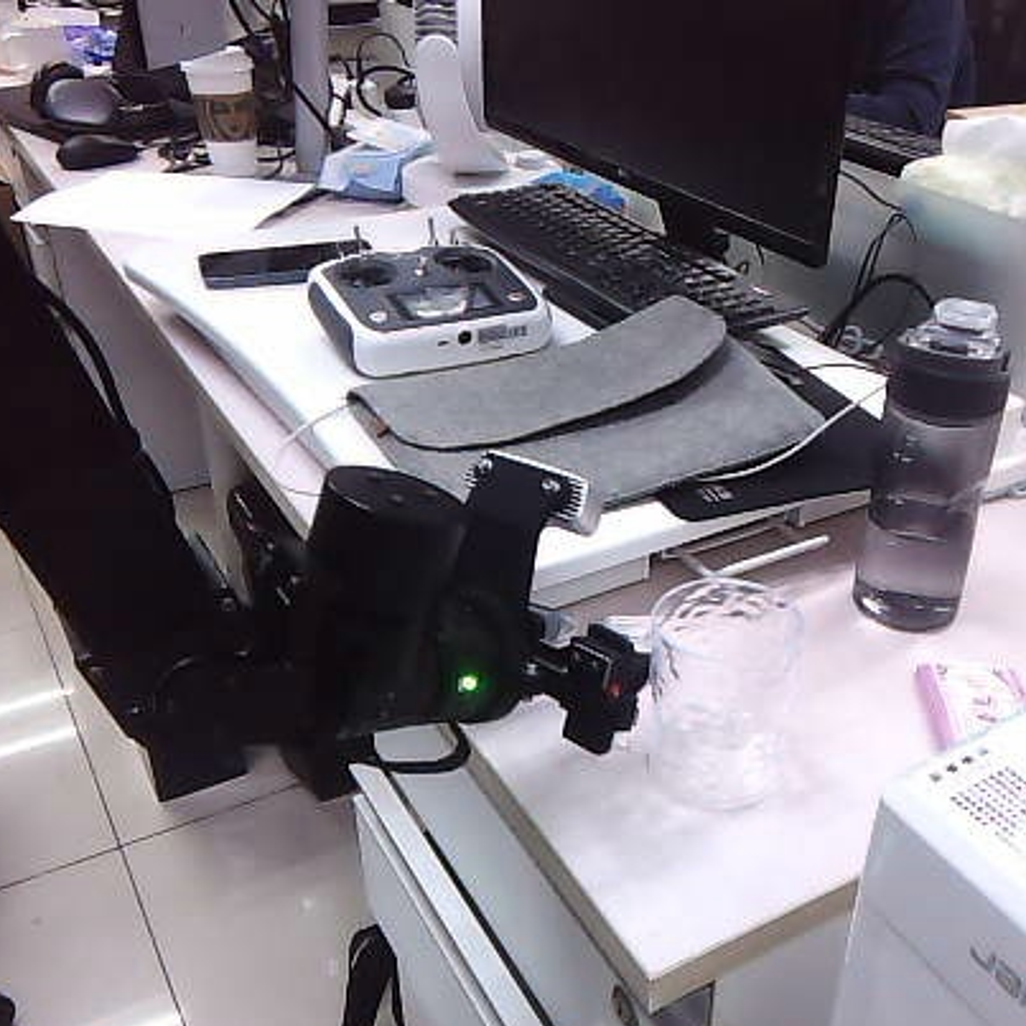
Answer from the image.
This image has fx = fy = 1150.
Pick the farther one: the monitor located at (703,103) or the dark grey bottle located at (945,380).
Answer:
monitor
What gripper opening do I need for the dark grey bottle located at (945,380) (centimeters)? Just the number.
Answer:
7
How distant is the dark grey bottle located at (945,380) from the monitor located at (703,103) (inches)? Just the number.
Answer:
17
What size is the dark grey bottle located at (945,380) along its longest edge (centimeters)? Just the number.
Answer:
21
